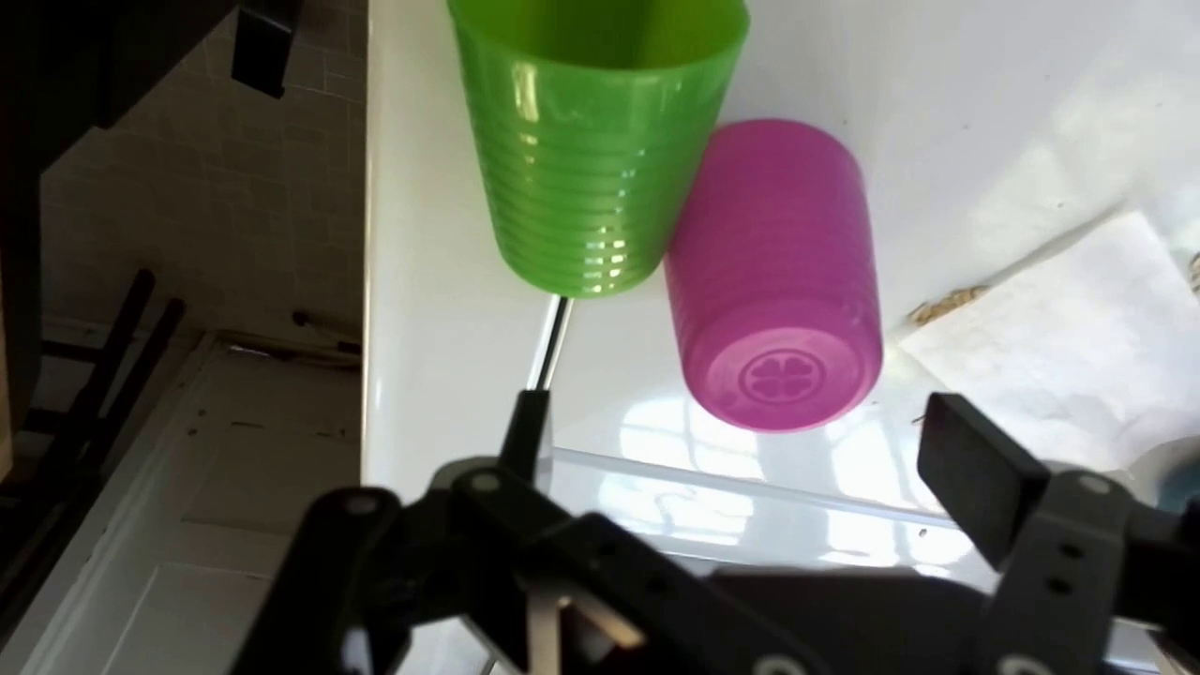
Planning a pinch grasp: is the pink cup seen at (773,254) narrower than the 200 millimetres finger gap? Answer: yes
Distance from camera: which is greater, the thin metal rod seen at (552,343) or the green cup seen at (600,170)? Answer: thin metal rod
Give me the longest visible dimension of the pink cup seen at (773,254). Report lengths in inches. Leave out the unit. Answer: 4.1
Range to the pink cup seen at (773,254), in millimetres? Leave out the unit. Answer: 196
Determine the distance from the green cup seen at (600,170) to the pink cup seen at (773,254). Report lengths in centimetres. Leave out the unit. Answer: 5.8
